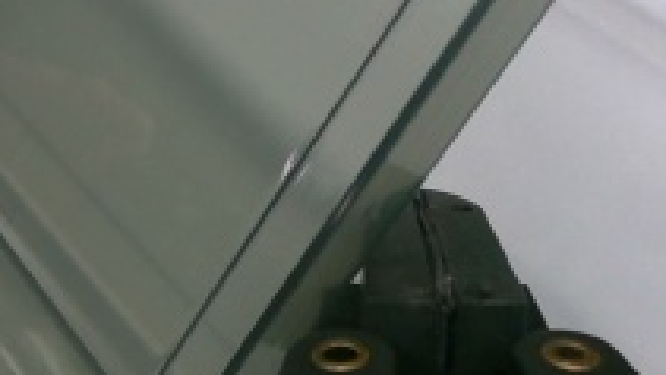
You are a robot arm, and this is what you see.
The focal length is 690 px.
Q1. Which is nearest the camera out of pixel (456, 307) and pixel (528, 244)?
A: pixel (528, 244) B: pixel (456, 307)
A1. B

Q2. What's the range from the camera to pixel (563, 360)?
A: 2.1 centimetres B: 1.2 centimetres C: 3.9 centimetres D: 7.0 centimetres
A2. D

Q3. Taking depth into account, what's the distance between pixel (528, 244) and pixel (563, 360)?
A: 24.2 centimetres B: 13.7 centimetres C: 7.7 centimetres
A3. C

